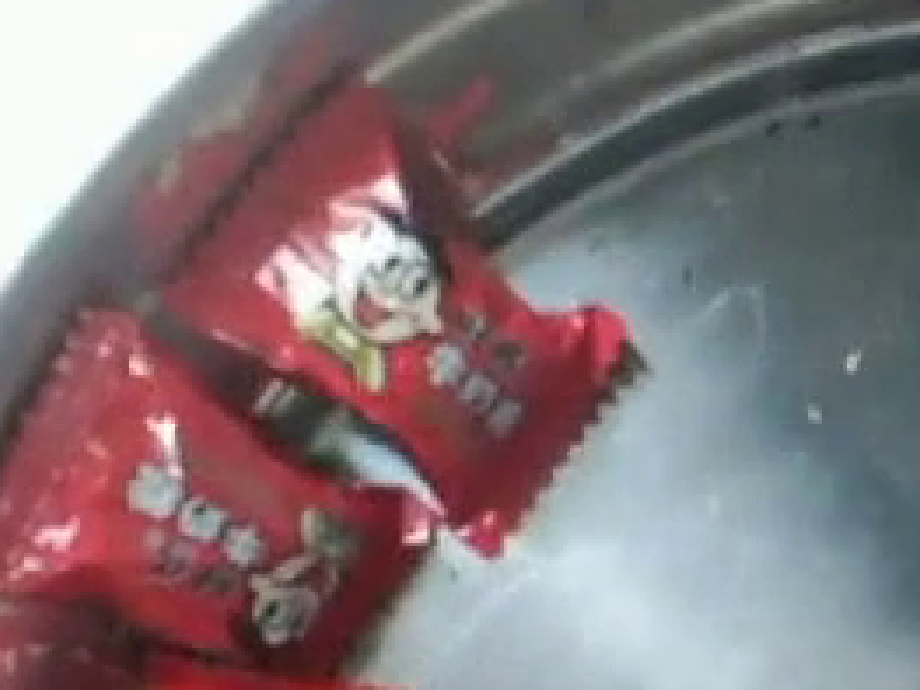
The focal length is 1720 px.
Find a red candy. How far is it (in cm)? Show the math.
Position in the image: (145, 506)
Endpoints: (22, 432), (371, 618)
Span in pixels = √((371 − 22)² + (618 − 432)²) = 395 px
Physical span ≈ 4.0 cm
Depth = focal length × physical span / span in pixels = 1720 × 4.0 / 395 = 17.4 cm
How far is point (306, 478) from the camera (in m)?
0.171
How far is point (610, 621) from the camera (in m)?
0.179
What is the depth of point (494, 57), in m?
0.165
